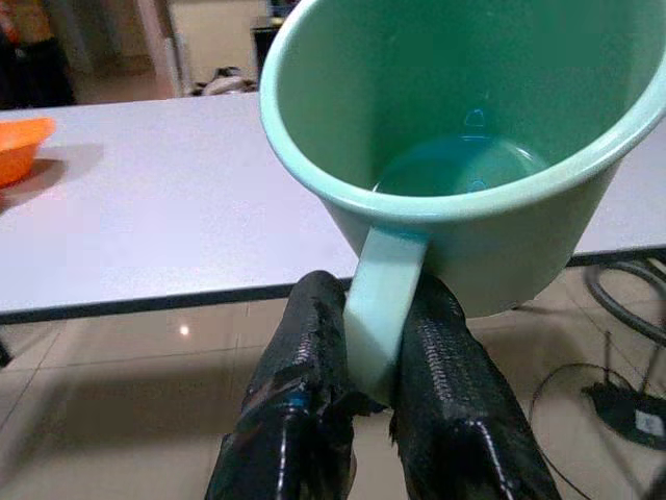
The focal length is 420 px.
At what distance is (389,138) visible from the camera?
0.156m

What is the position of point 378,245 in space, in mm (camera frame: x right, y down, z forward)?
(8, 0, 79)

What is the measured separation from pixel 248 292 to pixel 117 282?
0.116 metres

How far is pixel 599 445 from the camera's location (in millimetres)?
864

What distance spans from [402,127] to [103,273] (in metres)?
0.324

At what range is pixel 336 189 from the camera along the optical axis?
0.077 m

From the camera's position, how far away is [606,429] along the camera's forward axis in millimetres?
890

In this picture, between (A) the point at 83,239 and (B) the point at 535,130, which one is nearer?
(B) the point at 535,130

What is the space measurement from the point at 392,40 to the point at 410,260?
84 mm

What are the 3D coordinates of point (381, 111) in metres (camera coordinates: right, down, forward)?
(0.017, -0.047, 0.147)

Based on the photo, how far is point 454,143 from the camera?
159mm

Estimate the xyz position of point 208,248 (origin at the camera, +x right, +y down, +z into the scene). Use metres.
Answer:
(-0.115, 0.003, 0.393)

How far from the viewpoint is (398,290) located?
0.076 m

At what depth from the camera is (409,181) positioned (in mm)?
162

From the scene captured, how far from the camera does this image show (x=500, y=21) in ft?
0.420

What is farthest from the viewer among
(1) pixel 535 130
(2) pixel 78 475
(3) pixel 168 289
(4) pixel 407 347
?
(2) pixel 78 475

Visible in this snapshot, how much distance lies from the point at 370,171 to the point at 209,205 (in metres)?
0.334

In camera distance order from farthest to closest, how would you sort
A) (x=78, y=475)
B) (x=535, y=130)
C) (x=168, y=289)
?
1. (x=78, y=475)
2. (x=168, y=289)
3. (x=535, y=130)

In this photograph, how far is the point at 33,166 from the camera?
58.3cm

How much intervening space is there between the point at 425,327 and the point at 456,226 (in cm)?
1.8

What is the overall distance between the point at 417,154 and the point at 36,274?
37.4cm

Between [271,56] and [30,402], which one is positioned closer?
[271,56]
